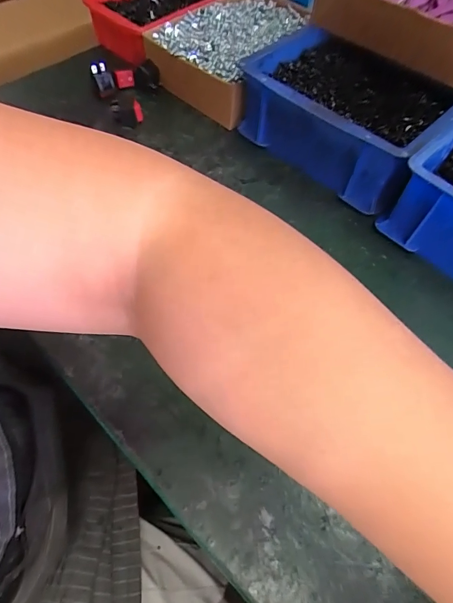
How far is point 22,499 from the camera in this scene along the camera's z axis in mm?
311

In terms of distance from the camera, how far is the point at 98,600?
358 millimetres

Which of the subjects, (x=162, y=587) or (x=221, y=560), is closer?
(x=221, y=560)

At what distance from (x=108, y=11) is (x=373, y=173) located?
0.40 metres

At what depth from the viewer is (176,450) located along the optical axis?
10.87 inches

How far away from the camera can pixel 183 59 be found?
438mm

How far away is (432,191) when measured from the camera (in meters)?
0.32

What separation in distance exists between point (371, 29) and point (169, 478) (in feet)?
1.56

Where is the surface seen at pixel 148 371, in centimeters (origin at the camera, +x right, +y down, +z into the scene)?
(-6.4, 5.7, 30.3)

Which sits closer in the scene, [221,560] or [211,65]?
[221,560]

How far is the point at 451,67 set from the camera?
1.292ft

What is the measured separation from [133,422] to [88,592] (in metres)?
0.21

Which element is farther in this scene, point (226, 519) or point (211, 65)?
point (211, 65)

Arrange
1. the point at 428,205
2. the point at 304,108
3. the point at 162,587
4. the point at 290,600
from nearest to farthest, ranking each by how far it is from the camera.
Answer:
the point at 290,600 → the point at 428,205 → the point at 304,108 → the point at 162,587

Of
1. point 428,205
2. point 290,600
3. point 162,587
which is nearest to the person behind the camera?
point 290,600

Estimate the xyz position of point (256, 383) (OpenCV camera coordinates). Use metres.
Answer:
(0.010, 0.027, 0.122)

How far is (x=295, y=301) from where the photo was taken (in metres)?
0.11

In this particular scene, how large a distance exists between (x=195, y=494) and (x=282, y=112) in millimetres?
353

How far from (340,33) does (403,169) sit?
0.660 feet

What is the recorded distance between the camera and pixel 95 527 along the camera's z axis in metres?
0.40

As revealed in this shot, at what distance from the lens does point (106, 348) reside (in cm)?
31.2

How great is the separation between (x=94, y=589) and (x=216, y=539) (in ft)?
0.66

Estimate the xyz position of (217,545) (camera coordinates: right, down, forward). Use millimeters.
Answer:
(-6, 163, 251)
